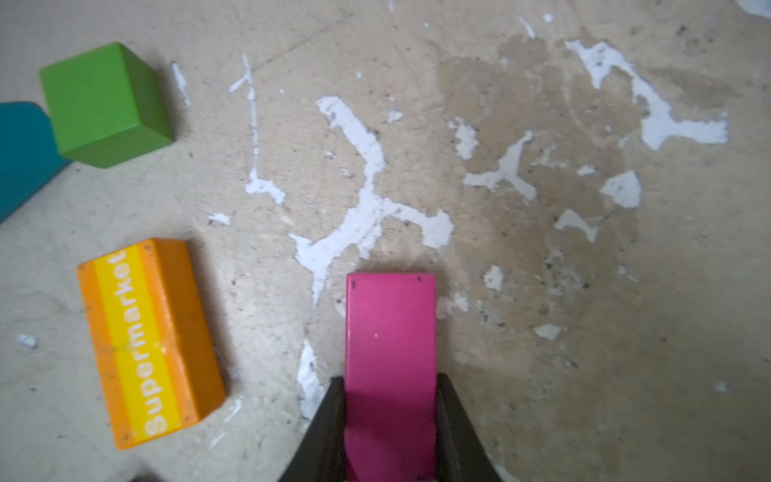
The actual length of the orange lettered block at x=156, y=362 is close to 2 inches.
